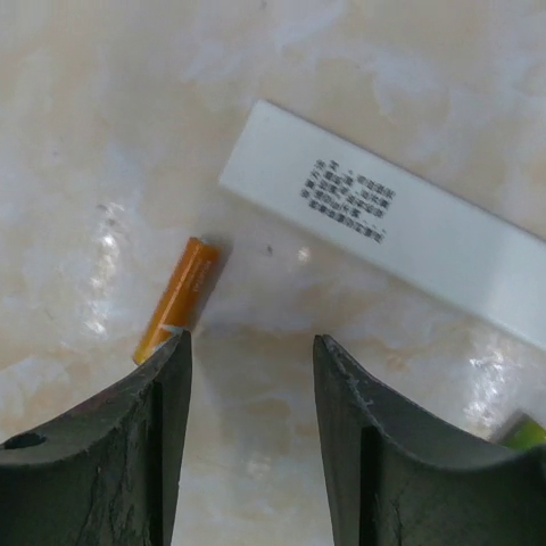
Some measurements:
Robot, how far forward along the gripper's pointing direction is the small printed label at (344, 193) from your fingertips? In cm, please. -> 3.2 cm.
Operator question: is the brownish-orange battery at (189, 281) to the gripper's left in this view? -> Yep.
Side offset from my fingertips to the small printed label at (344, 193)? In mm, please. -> Right by 27 mm.
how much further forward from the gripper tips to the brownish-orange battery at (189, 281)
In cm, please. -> 1.5 cm.
